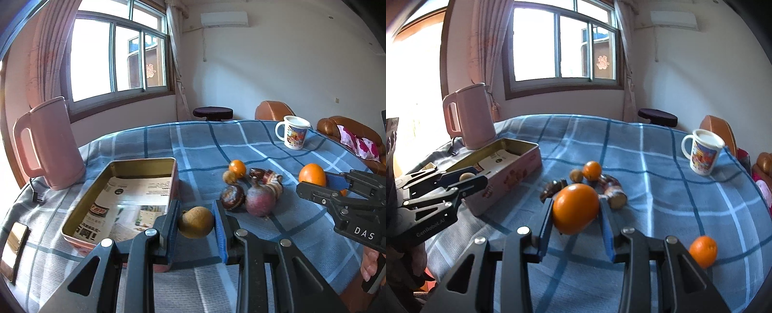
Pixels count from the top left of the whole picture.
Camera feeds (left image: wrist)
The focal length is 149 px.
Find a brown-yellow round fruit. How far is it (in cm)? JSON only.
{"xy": [196, 222], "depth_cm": 9.5}
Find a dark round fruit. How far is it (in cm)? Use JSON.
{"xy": [232, 197], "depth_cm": 21.0}
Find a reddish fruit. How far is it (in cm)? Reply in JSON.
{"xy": [259, 199], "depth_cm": 18.9}
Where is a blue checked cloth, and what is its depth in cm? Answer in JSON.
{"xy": [205, 144], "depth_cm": 43.1}
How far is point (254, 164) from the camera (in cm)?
34.2
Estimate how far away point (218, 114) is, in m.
2.068
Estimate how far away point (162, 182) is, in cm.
29.2
